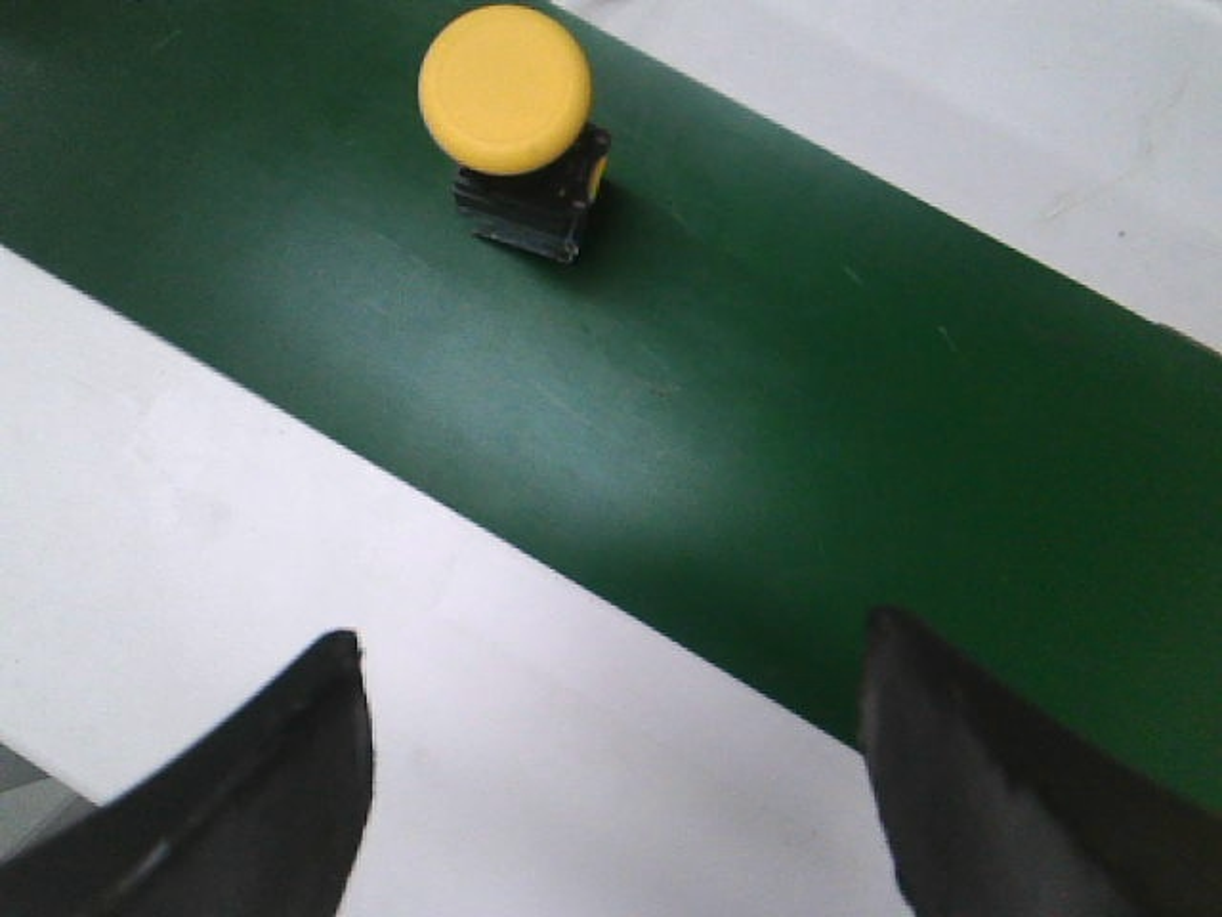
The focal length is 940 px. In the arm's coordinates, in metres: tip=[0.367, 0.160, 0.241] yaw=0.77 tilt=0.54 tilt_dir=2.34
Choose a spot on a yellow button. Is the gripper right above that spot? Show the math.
Yellow button: at (506, 86)
Spot straight below the gripper: (627, 640)
Offset right in the image ≈ -0.022 m
Offset up in the image ≈ 0.119 m
Image right, in the arm's axes = (cos(yaw), sin(yaw)) = (cos(0.77), sin(0.77)) = (0.718, 0.696)
Image up, in the arm's axes = (-sin(yaw), cos(yaw)) = (-0.696, 0.718)
Move = offset right · image right + offset up · image up = -0.022 · (0.718, 0.696) + 0.119 · (-0.696, 0.718) = (-0.099, 0.070) m
Target = tip + move = (0.367, 0.160) + (-0.099, 0.070) = (0.268, 0.230) m
Distance to move = √((-0.099)² + 0.070²) = 0.121 m
Lined up (within 0.02 m)? 0.121 ≥ 0.02, so no
